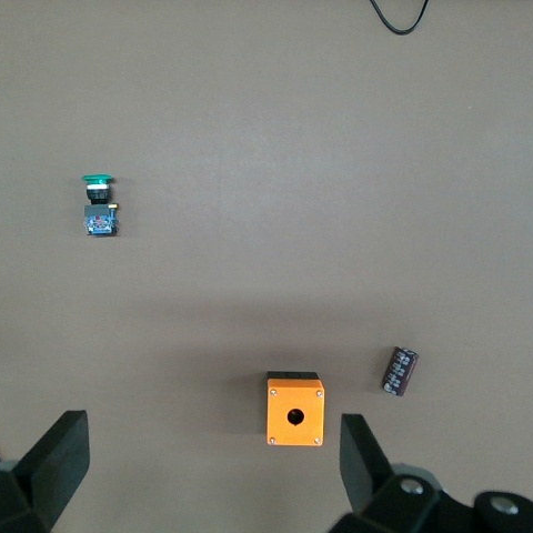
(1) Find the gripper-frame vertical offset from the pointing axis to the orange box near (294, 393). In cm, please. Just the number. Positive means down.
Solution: 14.5
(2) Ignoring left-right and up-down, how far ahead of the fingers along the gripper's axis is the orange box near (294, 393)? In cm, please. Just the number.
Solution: 37.2
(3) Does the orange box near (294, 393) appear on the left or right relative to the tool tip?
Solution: right
